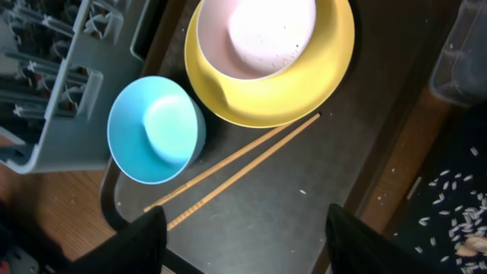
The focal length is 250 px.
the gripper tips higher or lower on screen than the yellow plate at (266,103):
Lower
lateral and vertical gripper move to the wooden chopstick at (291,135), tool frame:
Right 5.5 centimetres; down 4.2 centimetres
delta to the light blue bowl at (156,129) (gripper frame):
Left 11.3 centimetres; down 5.5 centimetres; forward 22.5 centimetres
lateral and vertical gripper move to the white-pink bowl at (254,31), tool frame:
Right 1.4 centimetres; up 6.3 centimetres
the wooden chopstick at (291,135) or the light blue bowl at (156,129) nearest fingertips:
The wooden chopstick
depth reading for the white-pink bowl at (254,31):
28.2 centimetres
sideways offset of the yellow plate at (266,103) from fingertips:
Right 2.7 centimetres
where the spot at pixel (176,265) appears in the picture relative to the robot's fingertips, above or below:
Below
